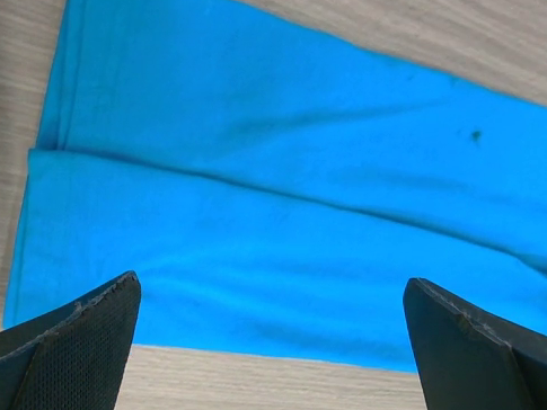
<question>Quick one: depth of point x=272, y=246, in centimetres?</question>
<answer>28.3 cm</answer>
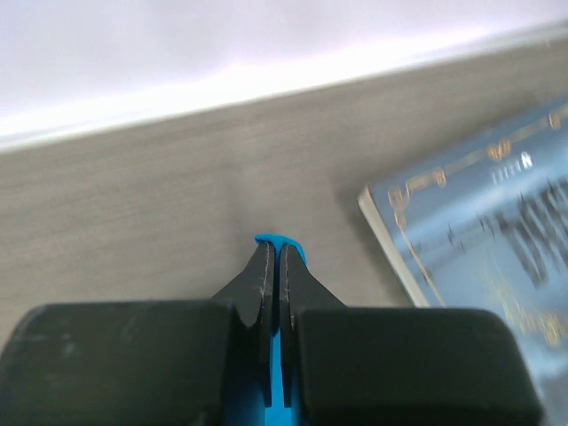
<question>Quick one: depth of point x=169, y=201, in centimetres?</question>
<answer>21.5 cm</answer>
